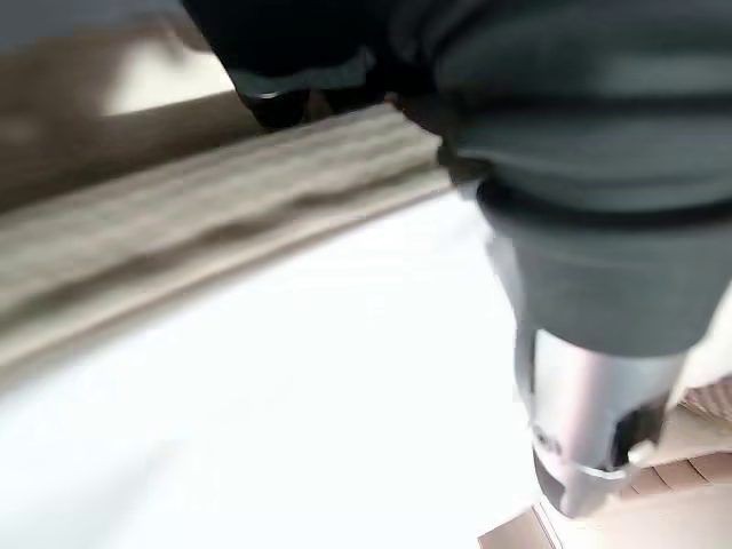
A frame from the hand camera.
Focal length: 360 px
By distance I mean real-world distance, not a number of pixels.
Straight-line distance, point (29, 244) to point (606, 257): ten centimetres.
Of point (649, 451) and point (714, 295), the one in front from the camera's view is point (714, 295).
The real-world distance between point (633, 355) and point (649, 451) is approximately four centimetres.
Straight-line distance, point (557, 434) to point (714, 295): five centimetres.
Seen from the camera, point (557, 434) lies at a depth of nine centimetres.
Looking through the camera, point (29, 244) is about seven centimetres away.
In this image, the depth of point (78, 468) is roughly eight centimetres.
